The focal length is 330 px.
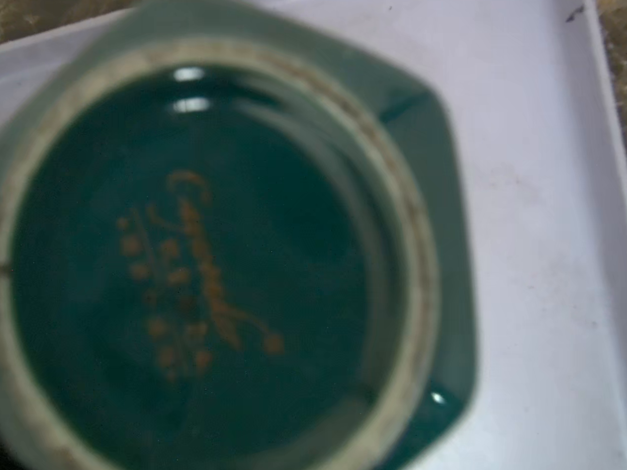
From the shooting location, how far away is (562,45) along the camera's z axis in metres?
0.152

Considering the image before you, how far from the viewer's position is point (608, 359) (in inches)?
6.38

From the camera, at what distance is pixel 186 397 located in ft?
0.274

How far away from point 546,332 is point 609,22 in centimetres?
12.1

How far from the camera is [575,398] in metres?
0.161

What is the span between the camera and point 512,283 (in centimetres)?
15.6

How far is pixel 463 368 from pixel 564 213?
0.235 feet

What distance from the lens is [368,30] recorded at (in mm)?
145

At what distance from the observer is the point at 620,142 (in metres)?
0.147

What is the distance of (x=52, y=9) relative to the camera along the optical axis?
0.428ft

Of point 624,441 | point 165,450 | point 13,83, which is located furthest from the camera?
point 624,441

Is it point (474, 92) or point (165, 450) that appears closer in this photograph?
point (165, 450)

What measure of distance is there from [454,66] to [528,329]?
0.105m

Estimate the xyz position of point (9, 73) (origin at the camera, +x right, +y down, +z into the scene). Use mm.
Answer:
(-137, -69, 125)

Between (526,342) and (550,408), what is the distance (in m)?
0.027

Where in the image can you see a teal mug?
(188, 257)

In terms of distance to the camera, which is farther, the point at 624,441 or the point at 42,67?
the point at 624,441

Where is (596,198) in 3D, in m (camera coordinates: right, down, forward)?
(0.108, -0.014, 0.156)
